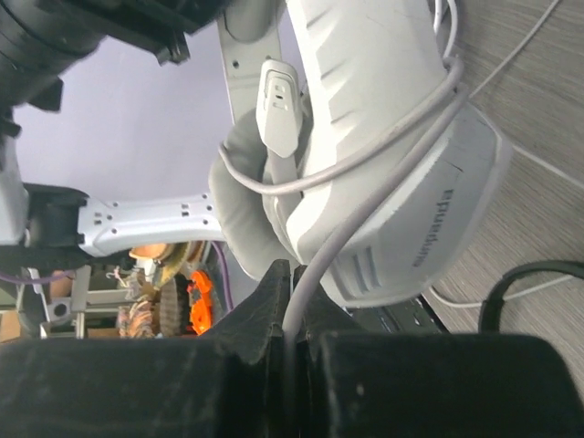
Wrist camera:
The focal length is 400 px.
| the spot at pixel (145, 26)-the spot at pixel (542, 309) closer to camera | spot at pixel (145, 26) |
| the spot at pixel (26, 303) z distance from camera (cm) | 63 |
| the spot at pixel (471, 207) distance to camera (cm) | 14 |
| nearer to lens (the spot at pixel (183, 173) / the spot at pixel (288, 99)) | spot at pixel (288, 99) |
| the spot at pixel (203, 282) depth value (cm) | 93 |
